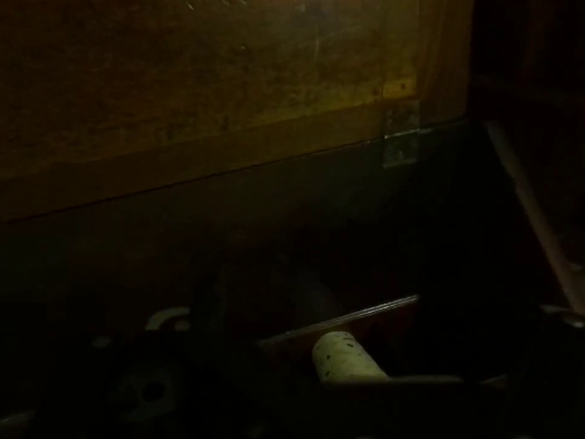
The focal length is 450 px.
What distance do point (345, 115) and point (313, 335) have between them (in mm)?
268

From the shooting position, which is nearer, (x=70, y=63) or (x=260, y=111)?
(x=70, y=63)

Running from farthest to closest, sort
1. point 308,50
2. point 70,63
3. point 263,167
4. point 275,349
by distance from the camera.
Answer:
point 275,349, point 263,167, point 308,50, point 70,63

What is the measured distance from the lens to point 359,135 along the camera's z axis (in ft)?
1.514

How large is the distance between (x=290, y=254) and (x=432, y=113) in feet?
0.695

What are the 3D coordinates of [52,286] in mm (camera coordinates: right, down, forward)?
(-236, 66, 425)

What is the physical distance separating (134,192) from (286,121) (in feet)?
0.523

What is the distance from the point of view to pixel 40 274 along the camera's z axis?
0.415m

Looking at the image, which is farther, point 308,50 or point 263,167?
point 263,167

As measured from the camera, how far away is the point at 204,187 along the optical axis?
0.431 metres

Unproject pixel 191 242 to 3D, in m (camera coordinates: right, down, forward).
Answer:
(-0.103, 0.024, 0.451)

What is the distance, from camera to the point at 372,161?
47.8cm

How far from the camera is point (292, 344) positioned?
0.548 metres

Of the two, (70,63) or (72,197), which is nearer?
(70,63)

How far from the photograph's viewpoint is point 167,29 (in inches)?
14.35

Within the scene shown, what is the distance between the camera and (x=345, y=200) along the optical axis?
1.602 feet

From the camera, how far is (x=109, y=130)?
1.254ft

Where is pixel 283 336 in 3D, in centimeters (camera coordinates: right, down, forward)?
(-1.1, 14.2, 54.1)

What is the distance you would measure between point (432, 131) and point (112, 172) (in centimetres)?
32.9

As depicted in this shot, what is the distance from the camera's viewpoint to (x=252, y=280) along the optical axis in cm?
49.5

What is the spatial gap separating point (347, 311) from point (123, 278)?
0.272 m

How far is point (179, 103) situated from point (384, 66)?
199mm

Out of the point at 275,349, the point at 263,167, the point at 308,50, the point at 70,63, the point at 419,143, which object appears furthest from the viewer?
the point at 275,349
